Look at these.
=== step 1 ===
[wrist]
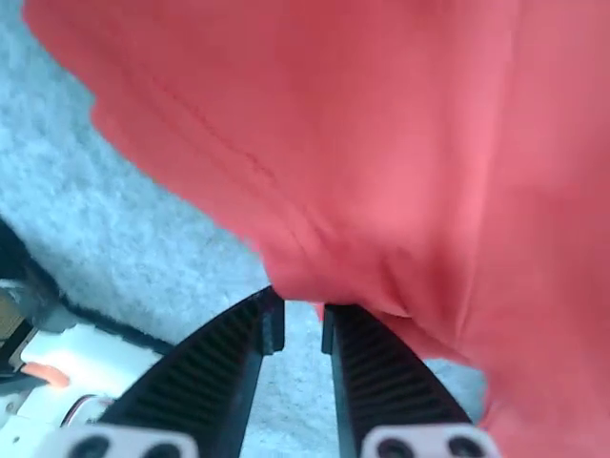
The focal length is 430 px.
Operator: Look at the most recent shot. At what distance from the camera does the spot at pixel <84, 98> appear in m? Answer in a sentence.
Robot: Its depth is about 0.11 metres.
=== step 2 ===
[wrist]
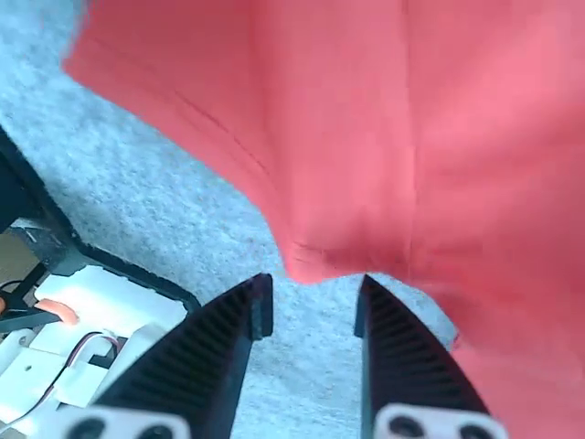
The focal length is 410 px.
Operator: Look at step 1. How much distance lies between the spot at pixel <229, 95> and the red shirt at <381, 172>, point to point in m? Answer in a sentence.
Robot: That's roughly 0.04 metres.
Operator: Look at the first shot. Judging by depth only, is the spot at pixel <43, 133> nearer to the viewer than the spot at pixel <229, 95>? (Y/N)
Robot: N
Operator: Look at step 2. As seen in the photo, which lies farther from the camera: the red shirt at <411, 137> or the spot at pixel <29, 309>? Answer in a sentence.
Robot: My answer is the spot at pixel <29, 309>.
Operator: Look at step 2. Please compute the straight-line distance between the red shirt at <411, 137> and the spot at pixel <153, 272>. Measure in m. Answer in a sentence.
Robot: I'd say 0.15 metres.
